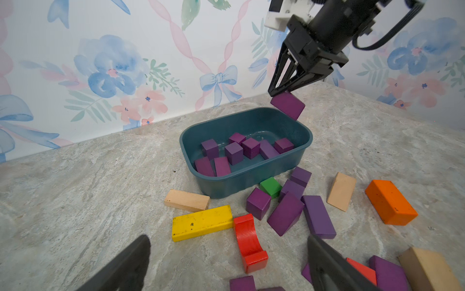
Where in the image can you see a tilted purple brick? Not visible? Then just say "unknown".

[287, 104]

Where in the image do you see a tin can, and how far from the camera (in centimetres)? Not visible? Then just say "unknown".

unknown

